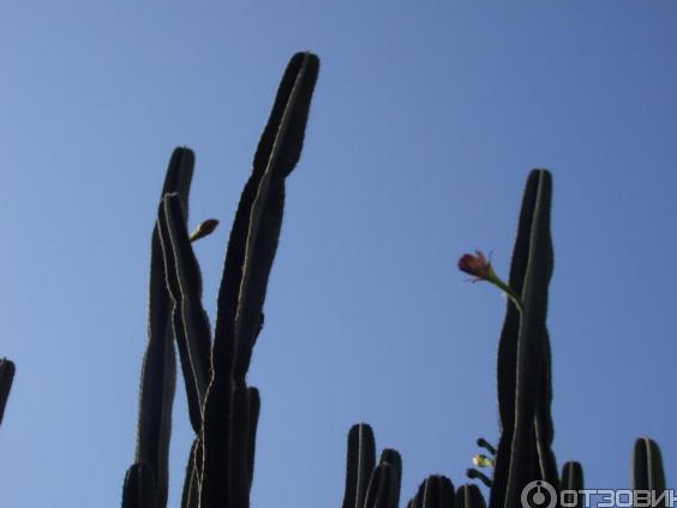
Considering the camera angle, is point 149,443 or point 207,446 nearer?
point 207,446

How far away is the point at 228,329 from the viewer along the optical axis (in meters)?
2.92

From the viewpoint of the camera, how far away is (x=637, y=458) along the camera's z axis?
12.1 ft

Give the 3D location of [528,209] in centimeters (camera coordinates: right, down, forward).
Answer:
(61, -14, 343)

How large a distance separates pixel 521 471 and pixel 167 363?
3.97 ft

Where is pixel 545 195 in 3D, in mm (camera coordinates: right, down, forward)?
(668, -190, 3448)

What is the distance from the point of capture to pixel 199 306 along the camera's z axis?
10.6 ft

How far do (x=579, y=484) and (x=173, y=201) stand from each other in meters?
1.61

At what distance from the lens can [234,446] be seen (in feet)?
9.37

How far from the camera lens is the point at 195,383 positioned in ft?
10.4

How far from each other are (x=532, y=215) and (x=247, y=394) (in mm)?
1117

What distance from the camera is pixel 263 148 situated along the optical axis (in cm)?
327

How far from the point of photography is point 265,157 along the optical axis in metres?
3.25

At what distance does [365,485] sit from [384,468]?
53 centimetres

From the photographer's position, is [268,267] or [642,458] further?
[642,458]

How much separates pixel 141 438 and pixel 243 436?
2.00ft

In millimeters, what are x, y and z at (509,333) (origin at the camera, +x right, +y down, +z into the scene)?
(509, 236, 3174)

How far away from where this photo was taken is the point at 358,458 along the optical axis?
4.11 m

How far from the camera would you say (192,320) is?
10.5 feet

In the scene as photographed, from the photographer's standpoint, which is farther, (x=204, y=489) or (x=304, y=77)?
(x=304, y=77)

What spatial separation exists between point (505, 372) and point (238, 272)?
2.74 feet
